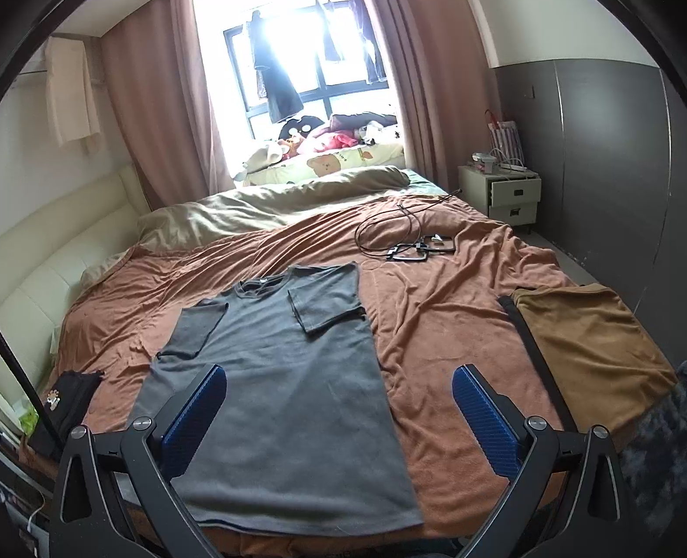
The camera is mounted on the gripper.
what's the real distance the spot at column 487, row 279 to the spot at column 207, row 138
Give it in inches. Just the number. 63.1
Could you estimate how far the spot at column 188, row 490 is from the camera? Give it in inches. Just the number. 11.0
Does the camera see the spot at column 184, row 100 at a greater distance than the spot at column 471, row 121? No.
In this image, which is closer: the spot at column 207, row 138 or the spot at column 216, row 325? spot at column 216, row 325
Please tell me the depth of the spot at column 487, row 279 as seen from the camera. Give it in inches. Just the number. 23.4
